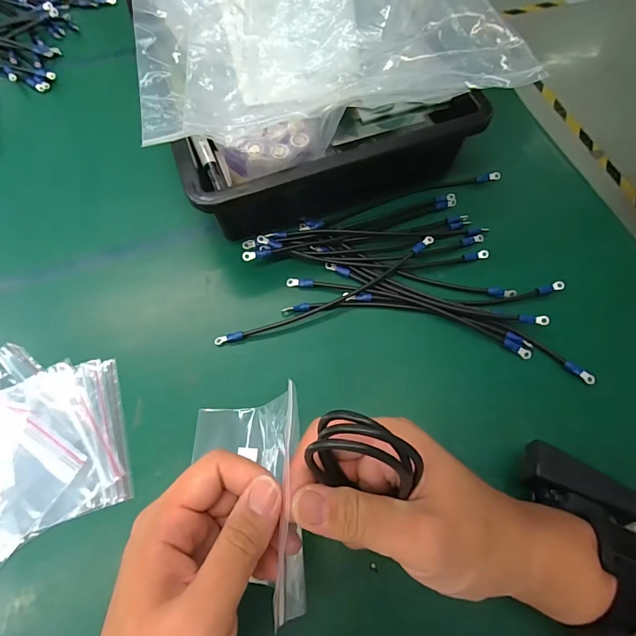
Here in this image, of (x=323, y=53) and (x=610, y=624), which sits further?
(x=323, y=53)

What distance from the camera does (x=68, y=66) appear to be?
1.675ft

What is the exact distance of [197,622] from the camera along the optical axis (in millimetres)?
172

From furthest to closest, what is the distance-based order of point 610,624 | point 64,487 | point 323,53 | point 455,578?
point 323,53, point 64,487, point 610,624, point 455,578

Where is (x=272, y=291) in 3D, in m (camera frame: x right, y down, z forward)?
(-0.043, -0.026, 0.383)

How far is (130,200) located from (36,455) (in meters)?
0.260

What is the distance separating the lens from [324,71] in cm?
36.2

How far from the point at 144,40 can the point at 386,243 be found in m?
0.328

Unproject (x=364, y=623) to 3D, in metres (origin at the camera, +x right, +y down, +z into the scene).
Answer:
(0.032, 0.213, 0.278)

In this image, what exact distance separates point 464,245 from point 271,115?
22.0cm

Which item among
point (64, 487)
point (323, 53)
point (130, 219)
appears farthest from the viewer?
point (130, 219)

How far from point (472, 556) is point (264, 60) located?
1.323 ft

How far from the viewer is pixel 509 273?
381mm

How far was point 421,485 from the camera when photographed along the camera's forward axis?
0.660 feet

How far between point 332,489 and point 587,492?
18.6 centimetres

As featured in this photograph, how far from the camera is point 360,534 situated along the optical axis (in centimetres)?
19.4

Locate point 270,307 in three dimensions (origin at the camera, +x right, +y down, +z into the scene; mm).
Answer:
(-45, -10, 376)

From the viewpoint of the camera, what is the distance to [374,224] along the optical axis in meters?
0.406

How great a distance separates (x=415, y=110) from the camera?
1.302 feet

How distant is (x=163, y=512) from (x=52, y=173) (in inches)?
16.24

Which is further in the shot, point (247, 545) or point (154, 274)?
point (154, 274)

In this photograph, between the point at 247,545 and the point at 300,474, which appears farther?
the point at 300,474

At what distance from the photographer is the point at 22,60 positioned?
1.669 feet
